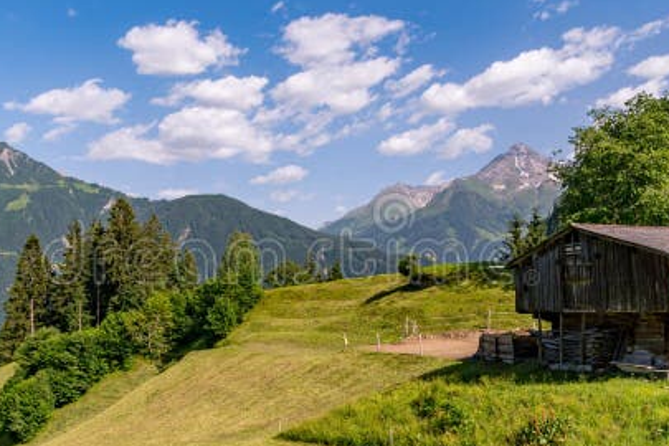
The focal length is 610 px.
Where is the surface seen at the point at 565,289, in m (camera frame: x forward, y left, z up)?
(38.25, -14.00, -4.21)

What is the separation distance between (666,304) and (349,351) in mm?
24701

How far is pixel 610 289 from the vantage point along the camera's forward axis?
116ft

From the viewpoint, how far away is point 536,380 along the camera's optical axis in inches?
1306

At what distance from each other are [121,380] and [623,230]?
5341 centimetres

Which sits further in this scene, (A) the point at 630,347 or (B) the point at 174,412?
(B) the point at 174,412

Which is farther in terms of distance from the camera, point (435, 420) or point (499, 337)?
point (499, 337)

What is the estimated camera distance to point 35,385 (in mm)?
59946

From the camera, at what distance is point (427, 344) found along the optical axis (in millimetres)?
52496

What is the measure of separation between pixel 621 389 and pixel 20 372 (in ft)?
204

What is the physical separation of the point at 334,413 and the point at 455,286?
44.8m

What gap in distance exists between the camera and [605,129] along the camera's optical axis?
6042cm

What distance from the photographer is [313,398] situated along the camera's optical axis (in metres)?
40.3

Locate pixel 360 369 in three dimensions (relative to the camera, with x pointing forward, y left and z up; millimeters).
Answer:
(43704, -1763, -10635)

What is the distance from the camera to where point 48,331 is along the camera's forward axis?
76.0 meters

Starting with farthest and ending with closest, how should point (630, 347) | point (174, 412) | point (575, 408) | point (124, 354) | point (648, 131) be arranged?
point (124, 354) > point (648, 131) > point (174, 412) > point (630, 347) > point (575, 408)

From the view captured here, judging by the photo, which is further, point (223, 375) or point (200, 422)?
point (223, 375)

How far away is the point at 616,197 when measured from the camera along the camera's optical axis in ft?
180

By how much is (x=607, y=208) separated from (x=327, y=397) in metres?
31.0

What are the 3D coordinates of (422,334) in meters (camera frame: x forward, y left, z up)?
(60.68, -8.46, -11.20)

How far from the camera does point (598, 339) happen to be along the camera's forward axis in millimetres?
36097

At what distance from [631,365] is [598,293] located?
175 inches

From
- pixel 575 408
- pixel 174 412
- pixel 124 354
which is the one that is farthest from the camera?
pixel 124 354
